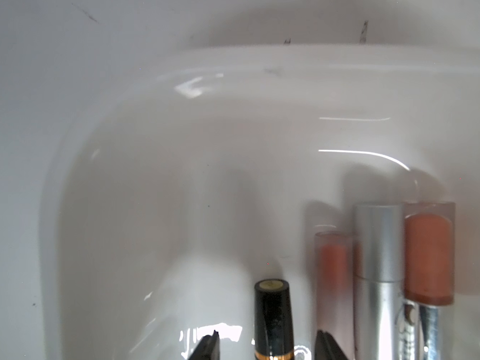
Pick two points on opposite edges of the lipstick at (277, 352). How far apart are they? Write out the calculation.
Actual span ≈ 1.9 cm
Edges: (254, 354), (293, 352)
Span in the image = sqrt((293 - 254)^2 + (354 - 352)^2) = 39 px
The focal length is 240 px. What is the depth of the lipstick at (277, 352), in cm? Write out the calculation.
Depth = focal length * actual span / span in the image = 240 * 1.9 / 39 = 11.7 cm
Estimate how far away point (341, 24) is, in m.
0.122
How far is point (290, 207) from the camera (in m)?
0.127
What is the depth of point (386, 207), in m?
0.106
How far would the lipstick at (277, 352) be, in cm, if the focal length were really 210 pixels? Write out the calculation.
Depth = focal length * actual span / span in the image = 210 * 1.9 / 39 = 10.2 cm
